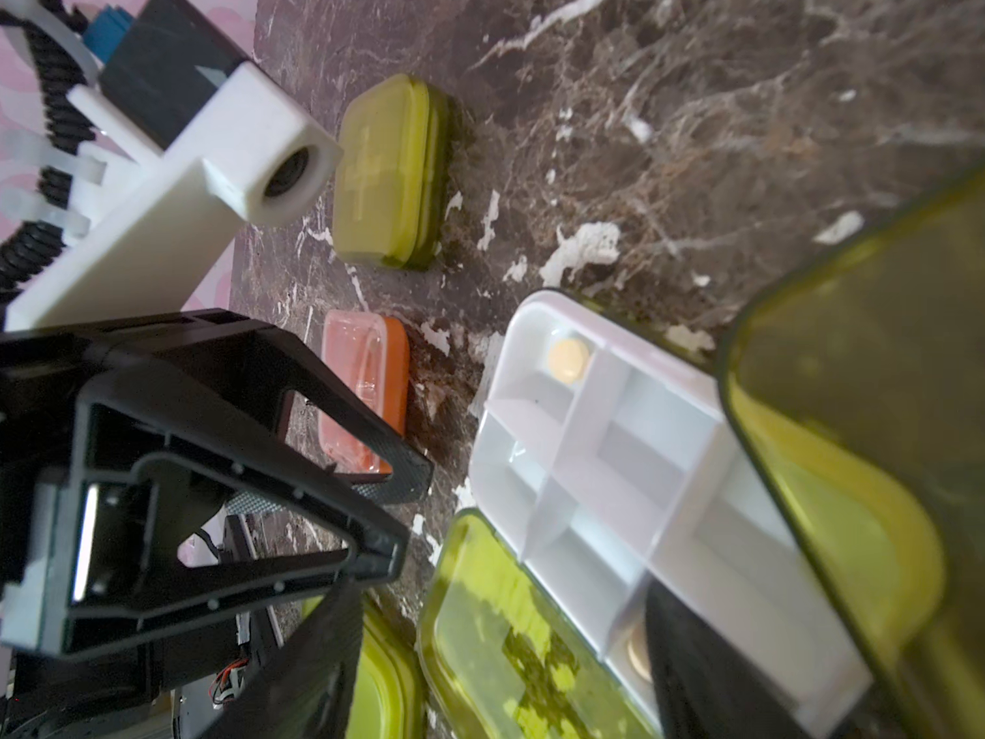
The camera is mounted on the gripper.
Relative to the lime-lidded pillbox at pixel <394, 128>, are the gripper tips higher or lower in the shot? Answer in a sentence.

In the shot, the gripper tips appear lower than the lime-lidded pillbox at pixel <394, 128>.

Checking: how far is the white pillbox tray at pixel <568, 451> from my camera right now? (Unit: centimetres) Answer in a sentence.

In camera coordinates, the white pillbox tray has a depth of 11.0 centimetres.

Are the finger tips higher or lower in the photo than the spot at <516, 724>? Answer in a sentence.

In the photo, the finger tips appear higher than the spot at <516, 724>.

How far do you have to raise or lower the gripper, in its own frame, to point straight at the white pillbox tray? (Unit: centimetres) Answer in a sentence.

Seen from the wrist camera, the white pillbox tray sits off the gripper axis vertically, at 1.8 centimetres up.

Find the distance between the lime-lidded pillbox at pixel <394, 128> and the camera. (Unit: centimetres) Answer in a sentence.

Measured from the camera, the lime-lidded pillbox at pixel <394, 128> is 17.0 centimetres away.

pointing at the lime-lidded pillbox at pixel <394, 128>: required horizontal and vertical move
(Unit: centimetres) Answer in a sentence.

Lining the jaws up with the lime-lidded pillbox at pixel <394, 128> requires a translation of 4.3 centimetres left and 8.5 centimetres up.

